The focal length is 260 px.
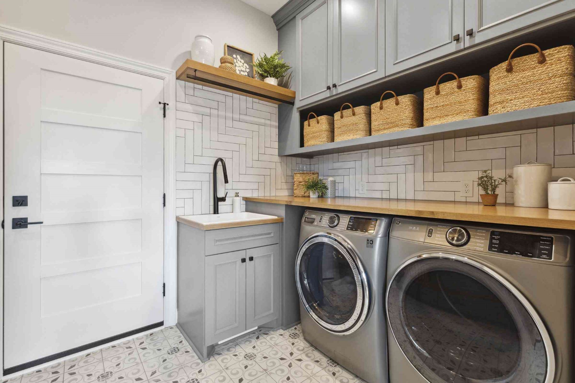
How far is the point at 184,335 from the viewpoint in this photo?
2033mm

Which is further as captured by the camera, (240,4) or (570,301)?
(240,4)

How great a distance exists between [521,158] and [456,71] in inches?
26.6

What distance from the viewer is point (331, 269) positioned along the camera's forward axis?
1.70m

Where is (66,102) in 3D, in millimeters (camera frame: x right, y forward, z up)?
(-1493, 1785, 602)

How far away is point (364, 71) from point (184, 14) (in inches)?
63.7

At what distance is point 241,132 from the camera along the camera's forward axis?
2.56 meters

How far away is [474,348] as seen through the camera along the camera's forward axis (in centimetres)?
111

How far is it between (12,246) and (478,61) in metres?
3.05

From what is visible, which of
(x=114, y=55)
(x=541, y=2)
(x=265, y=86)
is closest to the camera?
(x=541, y=2)

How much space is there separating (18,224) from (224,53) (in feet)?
6.62

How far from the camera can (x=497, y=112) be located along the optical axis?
138 cm

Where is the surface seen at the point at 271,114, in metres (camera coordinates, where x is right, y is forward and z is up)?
(-0.17, 2.79, 0.81)

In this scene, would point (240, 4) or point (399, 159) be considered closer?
point (399, 159)

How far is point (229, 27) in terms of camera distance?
2525 mm

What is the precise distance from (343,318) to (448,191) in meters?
1.17

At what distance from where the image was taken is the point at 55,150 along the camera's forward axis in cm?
175

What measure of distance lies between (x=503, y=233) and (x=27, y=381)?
2647mm

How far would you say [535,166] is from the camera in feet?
4.47

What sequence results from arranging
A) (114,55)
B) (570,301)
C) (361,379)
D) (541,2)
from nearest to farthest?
(570,301)
(541,2)
(361,379)
(114,55)

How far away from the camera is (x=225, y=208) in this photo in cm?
245

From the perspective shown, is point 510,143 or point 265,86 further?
point 265,86

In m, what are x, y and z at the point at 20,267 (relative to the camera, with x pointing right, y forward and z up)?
(-1.67, 1.66, -0.48)
